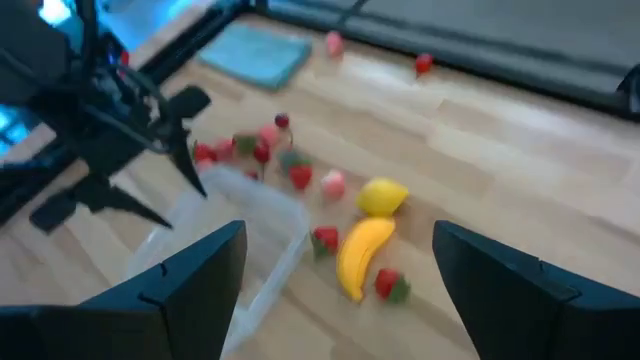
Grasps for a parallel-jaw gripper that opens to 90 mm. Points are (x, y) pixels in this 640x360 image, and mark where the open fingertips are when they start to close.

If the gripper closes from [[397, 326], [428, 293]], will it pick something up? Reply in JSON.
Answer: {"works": false, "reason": "misses"}

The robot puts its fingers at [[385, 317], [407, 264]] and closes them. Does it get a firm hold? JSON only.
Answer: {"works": true}

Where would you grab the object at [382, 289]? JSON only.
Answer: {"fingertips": [[366, 291], [419, 284]]}

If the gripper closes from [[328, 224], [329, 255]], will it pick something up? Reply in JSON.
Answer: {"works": true}

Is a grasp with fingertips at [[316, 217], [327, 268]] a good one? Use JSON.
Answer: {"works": true}

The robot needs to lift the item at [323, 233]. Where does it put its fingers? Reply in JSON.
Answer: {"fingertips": [[323, 223], [326, 258]]}

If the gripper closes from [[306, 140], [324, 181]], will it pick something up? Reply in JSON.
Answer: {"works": false, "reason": "slips"}

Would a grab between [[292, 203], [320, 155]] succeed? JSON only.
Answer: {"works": true}

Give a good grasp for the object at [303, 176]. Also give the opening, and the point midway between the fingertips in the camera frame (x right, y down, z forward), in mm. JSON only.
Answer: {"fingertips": [[282, 178], [312, 158]], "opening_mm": 50, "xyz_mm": [-29, -17, 460]}

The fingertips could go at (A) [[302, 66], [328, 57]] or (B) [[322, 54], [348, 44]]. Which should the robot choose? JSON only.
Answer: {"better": "B", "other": "misses"}

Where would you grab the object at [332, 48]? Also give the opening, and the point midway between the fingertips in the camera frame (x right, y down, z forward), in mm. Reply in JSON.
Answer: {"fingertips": [[322, 52], [348, 45]], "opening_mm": 47, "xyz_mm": [30, -234, 578]}

